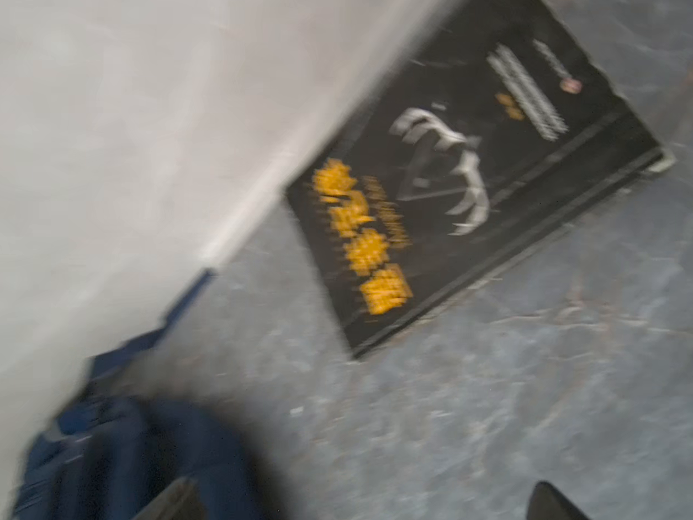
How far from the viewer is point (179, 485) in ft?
0.296

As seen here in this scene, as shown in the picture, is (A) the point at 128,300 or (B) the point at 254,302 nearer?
(B) the point at 254,302

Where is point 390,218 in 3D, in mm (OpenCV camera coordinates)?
(30, -26, 258)

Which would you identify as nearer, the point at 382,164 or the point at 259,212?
the point at 382,164

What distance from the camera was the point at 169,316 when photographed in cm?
42.3

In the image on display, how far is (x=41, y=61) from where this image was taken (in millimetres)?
238

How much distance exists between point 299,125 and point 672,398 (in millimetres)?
324

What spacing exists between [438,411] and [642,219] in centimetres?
15.3

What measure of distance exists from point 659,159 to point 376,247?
161 mm

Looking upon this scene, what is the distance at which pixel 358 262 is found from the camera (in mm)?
267

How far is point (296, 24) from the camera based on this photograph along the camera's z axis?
289 millimetres

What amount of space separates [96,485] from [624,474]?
40.1 cm

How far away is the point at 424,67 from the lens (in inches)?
9.90

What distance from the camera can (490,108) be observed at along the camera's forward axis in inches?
8.86

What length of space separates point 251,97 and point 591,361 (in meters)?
0.297

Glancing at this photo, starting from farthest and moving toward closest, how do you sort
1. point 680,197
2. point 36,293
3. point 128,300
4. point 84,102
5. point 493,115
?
point 128,300
point 36,293
point 84,102
point 493,115
point 680,197

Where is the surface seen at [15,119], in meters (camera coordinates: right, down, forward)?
(-0.209, -0.082, 0.253)

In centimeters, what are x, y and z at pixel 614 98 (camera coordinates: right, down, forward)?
(13.8, -7.7, 18.9)

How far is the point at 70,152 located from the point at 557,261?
1.094 feet

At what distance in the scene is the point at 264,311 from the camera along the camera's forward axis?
336 mm

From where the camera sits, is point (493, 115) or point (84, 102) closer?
point (493, 115)

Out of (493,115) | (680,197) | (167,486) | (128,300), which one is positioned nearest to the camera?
(680,197)

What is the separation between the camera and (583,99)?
0.644ft
